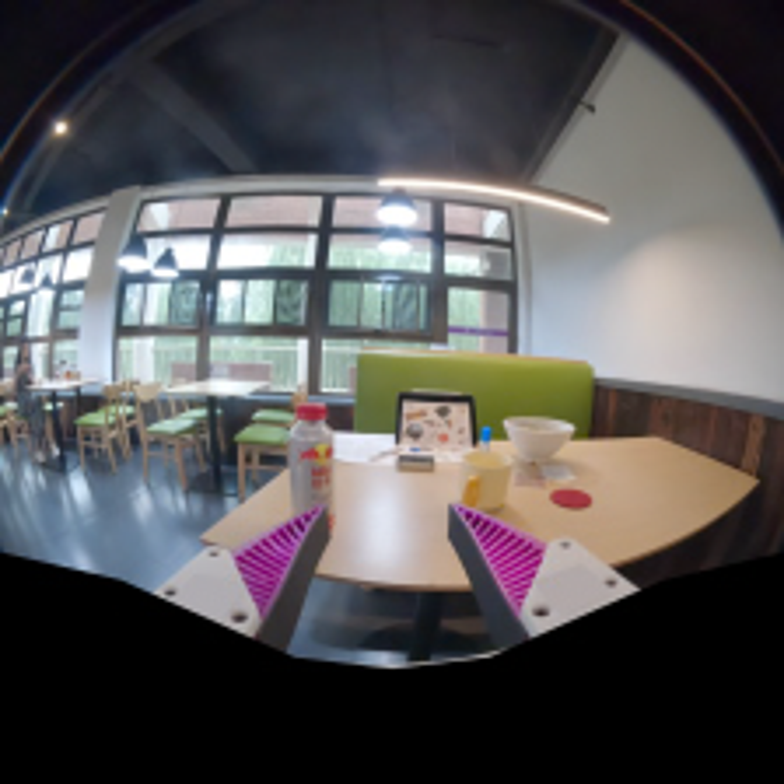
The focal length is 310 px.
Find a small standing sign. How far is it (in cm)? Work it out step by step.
Pixel: (435, 425)
Edge pixels: (397, 420), (474, 420)
Apparent size = 474 − 397 = 77 px
Real size ≈ 24.3 cm
Depth = focal length × real size ÷ apparent size = 310 × 24.3 ÷ 77 = 97.8 cm
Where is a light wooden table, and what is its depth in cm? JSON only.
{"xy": [404, 526], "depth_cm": 45.0}
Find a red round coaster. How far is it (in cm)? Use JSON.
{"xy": [572, 498], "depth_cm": 49.1}
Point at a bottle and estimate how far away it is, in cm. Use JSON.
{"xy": [313, 449], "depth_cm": 39.8}
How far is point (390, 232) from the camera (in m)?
2.602
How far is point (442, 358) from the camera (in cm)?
142.0
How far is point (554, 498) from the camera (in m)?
0.498
